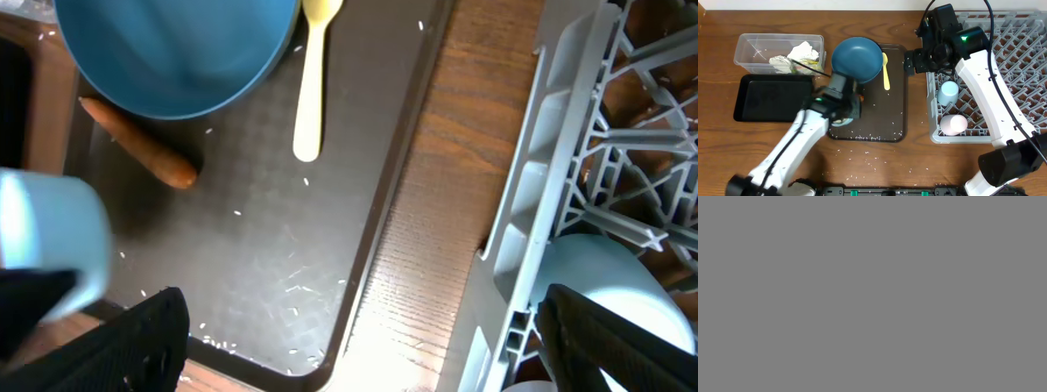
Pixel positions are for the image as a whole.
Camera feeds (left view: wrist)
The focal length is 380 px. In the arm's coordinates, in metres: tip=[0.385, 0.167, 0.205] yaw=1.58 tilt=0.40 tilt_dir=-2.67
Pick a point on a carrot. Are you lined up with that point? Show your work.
Carrot: pixel (140, 148)
Spot straight below the gripper: (407, 206)
Offset right in the image: about -0.224 m
Offset up in the image: about 0.045 m
Image right, in the arm's axes = (cos(yaw), sin(yaw)) = (cos(1.58), sin(1.58)) = (-0.009, 1.000)
Image up, in the arm's axes = (-sin(yaw), cos(yaw)) = (-1.000, -0.009)
Move = offset right * image right + offset up * image up = -0.224 * (-0.009, 1.000) + 0.045 * (-1.000, -0.009) = (-0.043, -0.224) m
Goal = tip + move = (0.385, 0.167) + (-0.043, -0.224) = (0.342, -0.057) m
Distance to move = sqrt((-0.043)^2 + (-0.224)^2) = 0.228 m
Lined up (within 0.02 m)? 0.228 >= 0.02, so no
